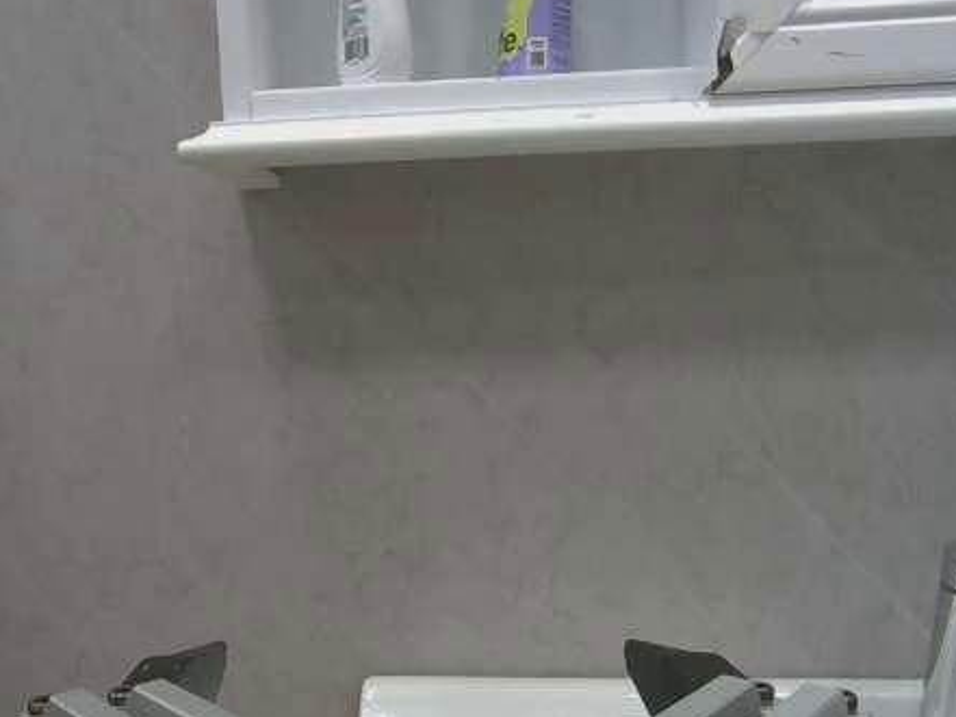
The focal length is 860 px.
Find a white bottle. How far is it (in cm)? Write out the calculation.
Pixel: (376, 33)
Edge pixels: (341, 7), (406, 7)
Apparent size = 406 - 341 = 65 px
Actual size: about 3.8 cm
Depth = focal length * actual size / apparent size = 860 * 3.8 / 65 = 50.3 cm
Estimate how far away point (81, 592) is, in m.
0.68
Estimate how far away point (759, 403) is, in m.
0.59
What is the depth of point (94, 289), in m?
0.63
